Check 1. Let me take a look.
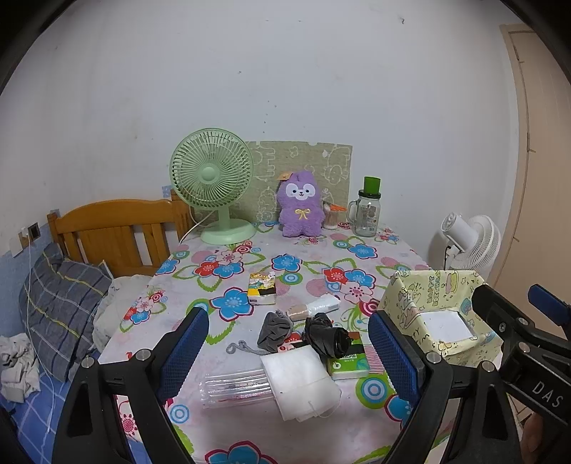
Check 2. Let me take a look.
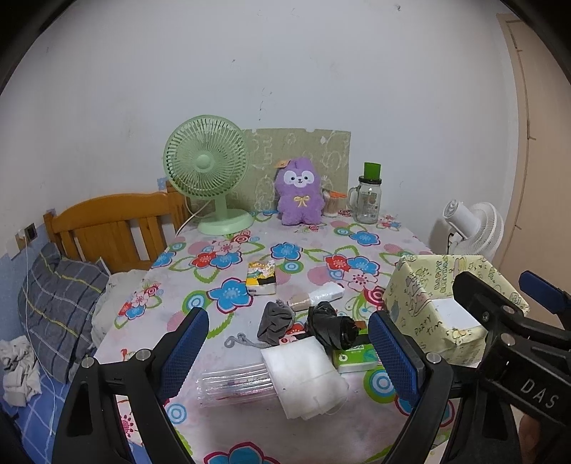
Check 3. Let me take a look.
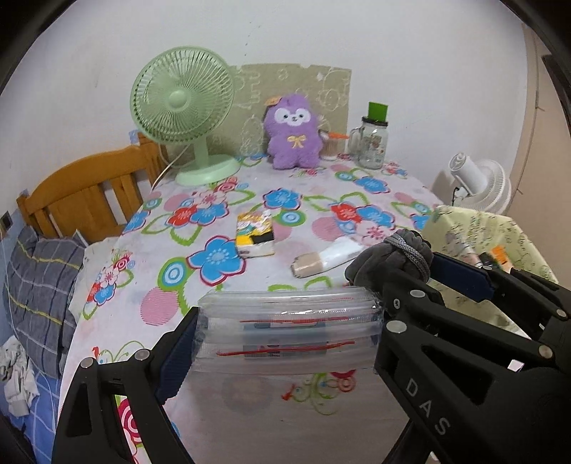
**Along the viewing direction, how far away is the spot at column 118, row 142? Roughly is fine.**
about 48 centimeters

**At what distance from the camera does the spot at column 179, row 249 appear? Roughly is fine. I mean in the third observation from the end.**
about 58 centimeters

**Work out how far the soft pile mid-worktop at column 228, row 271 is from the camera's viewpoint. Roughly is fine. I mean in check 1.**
about 49 centimeters

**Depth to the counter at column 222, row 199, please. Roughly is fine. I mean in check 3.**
about 41 centimeters

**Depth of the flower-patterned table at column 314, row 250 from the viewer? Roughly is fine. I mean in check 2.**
about 51 centimeters

